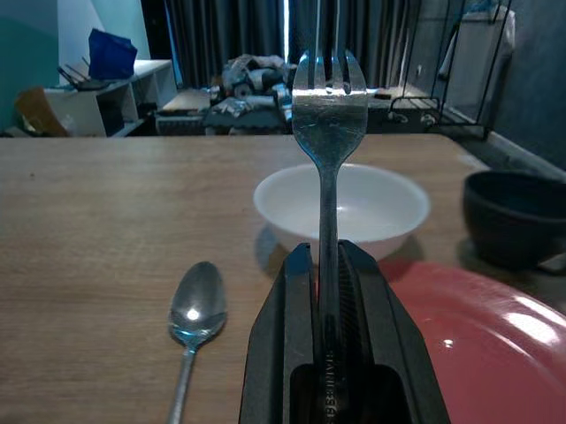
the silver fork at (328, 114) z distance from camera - 12.7 centimetres
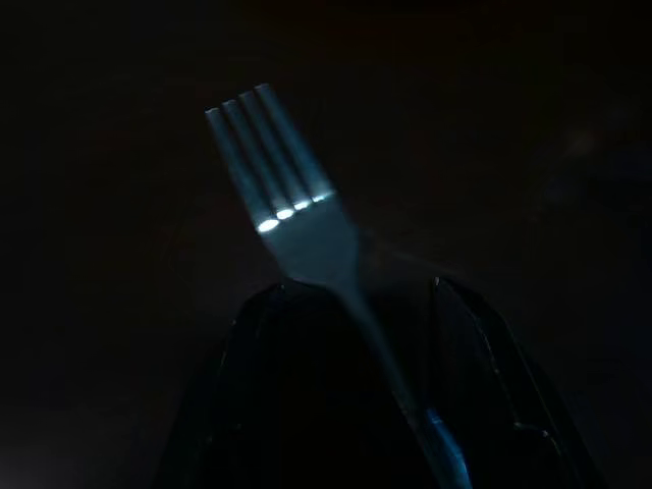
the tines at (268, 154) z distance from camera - 11.1 centimetres
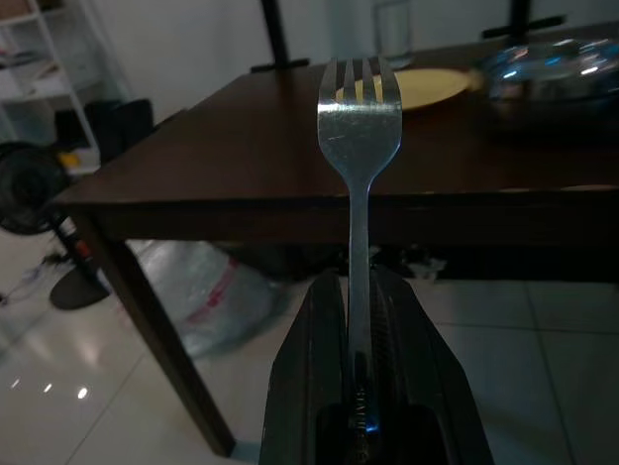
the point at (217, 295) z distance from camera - 115.2 centimetres
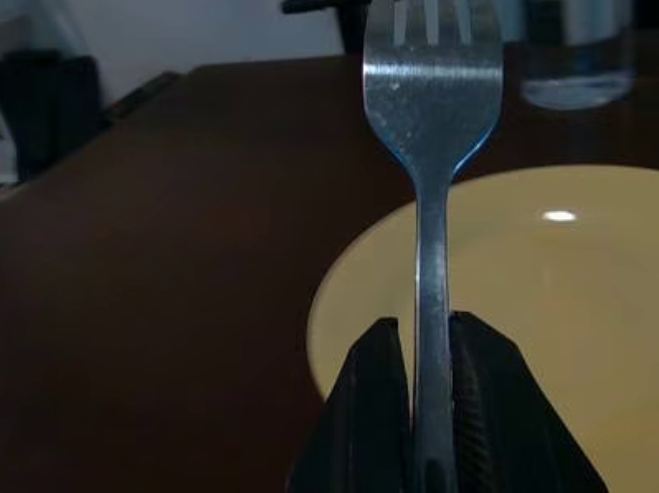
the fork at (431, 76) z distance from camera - 12.4 centimetres
